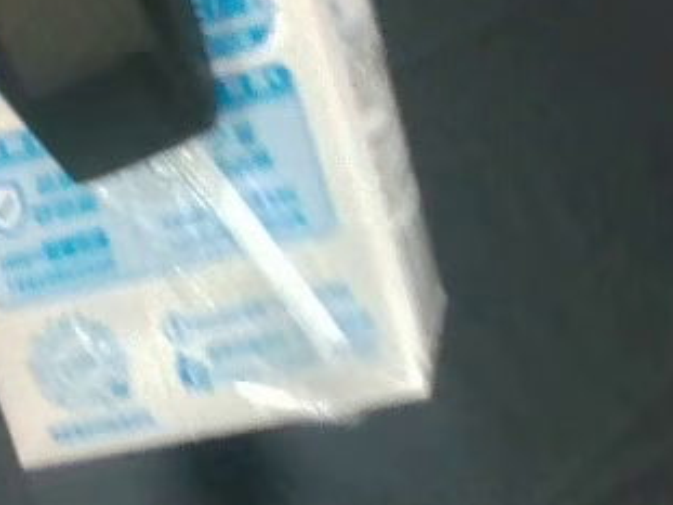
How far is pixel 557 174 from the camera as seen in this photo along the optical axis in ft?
1.695

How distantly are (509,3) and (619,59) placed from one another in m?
0.052

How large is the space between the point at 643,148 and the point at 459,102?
0.076 metres

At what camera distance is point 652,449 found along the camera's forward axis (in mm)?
459

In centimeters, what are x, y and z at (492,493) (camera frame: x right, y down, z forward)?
(5.2, 8.1, 43.8)

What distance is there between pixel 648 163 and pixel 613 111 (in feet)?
0.089

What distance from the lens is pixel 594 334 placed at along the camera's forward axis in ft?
1.575

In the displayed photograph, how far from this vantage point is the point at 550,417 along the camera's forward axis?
458 millimetres

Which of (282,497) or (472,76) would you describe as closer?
(282,497)

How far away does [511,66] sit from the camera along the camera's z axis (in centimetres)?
54.2

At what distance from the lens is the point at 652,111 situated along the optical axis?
543mm

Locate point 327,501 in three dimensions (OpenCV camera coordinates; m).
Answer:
(-0.003, 0.082, 0.426)

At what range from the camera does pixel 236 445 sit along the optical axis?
16.97 inches

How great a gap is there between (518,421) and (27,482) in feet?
0.553

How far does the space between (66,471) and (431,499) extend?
0.121 m

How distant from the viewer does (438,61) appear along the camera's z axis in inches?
21.14

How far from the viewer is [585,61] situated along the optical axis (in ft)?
1.807

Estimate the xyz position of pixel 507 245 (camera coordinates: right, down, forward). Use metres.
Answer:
(0.064, -0.002, 0.494)

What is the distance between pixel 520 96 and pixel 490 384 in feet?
0.438
